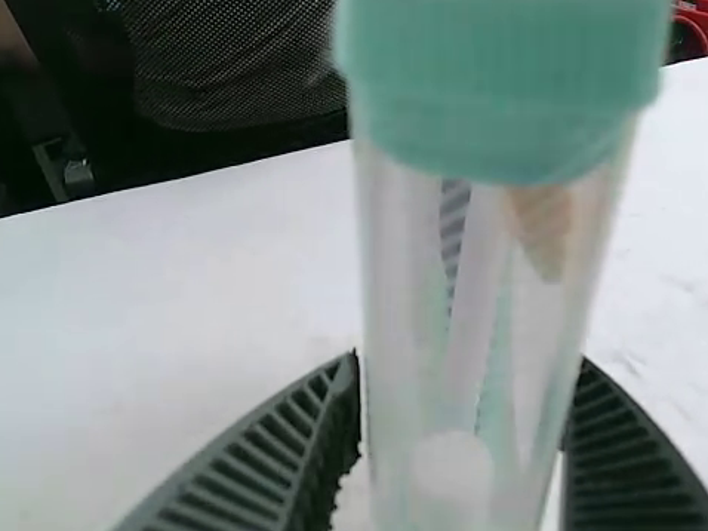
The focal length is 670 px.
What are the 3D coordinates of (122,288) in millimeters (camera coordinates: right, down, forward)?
(-110, 11, 326)

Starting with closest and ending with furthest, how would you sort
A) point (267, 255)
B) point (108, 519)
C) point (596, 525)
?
1. point (596, 525)
2. point (108, 519)
3. point (267, 255)

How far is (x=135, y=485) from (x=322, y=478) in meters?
0.171

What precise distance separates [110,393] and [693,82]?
0.398 meters

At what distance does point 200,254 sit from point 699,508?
0.927 ft

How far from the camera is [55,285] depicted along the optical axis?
32.9 centimetres

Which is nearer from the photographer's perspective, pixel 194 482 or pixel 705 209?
pixel 194 482

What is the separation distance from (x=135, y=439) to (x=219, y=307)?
2.74 inches

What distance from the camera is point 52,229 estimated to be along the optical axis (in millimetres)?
358

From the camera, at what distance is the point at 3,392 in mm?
286

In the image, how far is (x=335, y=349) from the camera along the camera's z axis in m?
0.290

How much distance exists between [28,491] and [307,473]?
196 millimetres

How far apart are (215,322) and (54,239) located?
0.109 meters

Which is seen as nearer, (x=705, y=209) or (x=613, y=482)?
(x=613, y=482)

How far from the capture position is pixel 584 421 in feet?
0.348

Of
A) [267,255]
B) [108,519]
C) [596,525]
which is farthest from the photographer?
[267,255]

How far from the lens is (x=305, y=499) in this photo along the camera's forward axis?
3.87 inches

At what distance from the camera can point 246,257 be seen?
335 mm

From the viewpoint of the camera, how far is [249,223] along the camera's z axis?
0.354 m

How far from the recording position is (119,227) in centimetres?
35.7

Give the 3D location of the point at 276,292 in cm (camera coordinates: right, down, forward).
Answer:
(-3.6, 1.3, 31.7)

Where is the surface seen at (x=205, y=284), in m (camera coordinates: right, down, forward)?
(-0.070, 0.009, 0.324)
